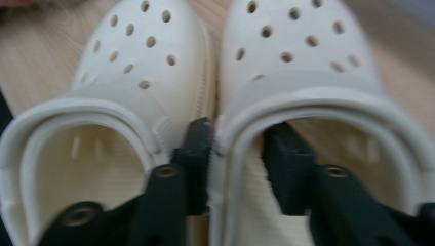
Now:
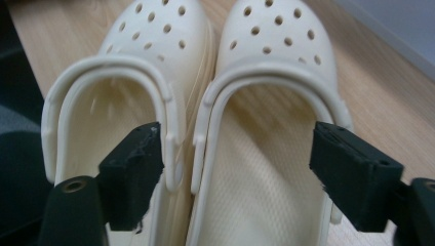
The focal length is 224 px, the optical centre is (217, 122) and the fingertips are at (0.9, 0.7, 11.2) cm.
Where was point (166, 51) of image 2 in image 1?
[152, 73]
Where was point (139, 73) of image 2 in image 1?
[111, 119]
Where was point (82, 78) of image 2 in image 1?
[40, 133]
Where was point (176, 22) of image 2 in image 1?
[162, 31]
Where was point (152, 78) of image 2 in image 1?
[129, 125]
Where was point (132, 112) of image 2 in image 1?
[124, 147]
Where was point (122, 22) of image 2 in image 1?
[96, 40]
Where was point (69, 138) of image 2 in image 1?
[40, 205]
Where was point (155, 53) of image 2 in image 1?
[138, 78]
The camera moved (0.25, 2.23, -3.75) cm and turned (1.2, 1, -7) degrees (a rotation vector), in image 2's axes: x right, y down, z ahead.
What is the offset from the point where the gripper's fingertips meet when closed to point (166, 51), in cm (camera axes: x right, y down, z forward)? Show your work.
Same point in image 1: (152, 73)
Lens distortion: small
Without the rotation = (152, 73) rotated by (-1.2, -1, 7) degrees = (154, 70)
Disparity in y = 70 - 51 = 19 px
Pixels from centre = 70 - 122 = -52 px
Depth = (focal length · move down - pixels from centre · move ahead) / disparity = (224 · 2.23 - (-52) · (-3.75)) / 19 = (499.52 - 195) / 19 = 304.52 / 19 = 16.0 cm
Right of the camera = (x - centre x) · depth / focal length = (166 - 217) · 16.0 / 224 = -3.6 cm
Down from the camera = (y - centre y) · depth / focal length = (51 - 122) · 16.0 / 224 = -5.1 cm
From the fingertips = (right, down, depth) - fingertips = (-3.6, -5.1, 16.0) - (0.9, 0.7, 11.2) = (-4.5, -5.8, 4.8) cm
Would closing now pinch that exact spot? no
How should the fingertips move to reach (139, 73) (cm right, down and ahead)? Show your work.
Same point in image 1: (111, 119)
Lens distortion: small
Without the rotation = (111, 119) rotated by (-1.2, -1, 7) degrees = (107, 110)
Disparity in y = 110 - 73 = 37 px
Pixels from centre = 110 - 122 = -12 px
Depth = (focal length · move down - pixels from centre · move ahead) / disparity = (224 · 2.23 - (-12) · (-3.75)) / 37 = (499.52 - 45) / 37 = 454.52 / 37 = 12.3 cm
Right of the camera = (x - centre x) · depth / focal length = (139 - 217) · 12.3 / 224 = -4.3 cm
Down from the camera = (y - centre y) · depth / focal length = (73 - 122) · 12.3 / 224 = -2.7 cm
From the fingertips = (right, down, depth) - fingertips = (-4.3, -2.7, 12.3) - (0.9, 0.7, 11.2) = (-5.2, -3.4, 1.1) cm
Would closing now pinch that exact spot? no
